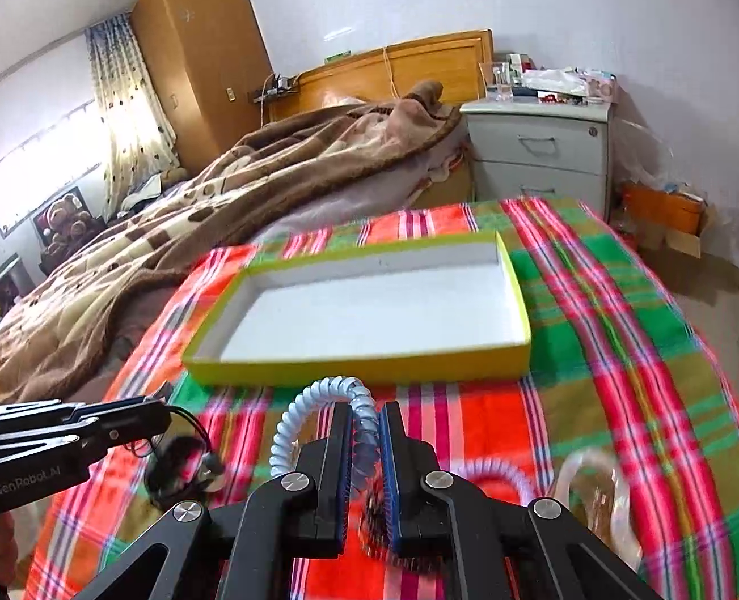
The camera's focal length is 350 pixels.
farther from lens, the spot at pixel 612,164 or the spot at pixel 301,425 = the spot at pixel 612,164
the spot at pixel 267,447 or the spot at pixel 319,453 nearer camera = the spot at pixel 319,453
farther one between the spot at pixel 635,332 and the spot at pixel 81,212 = the spot at pixel 81,212
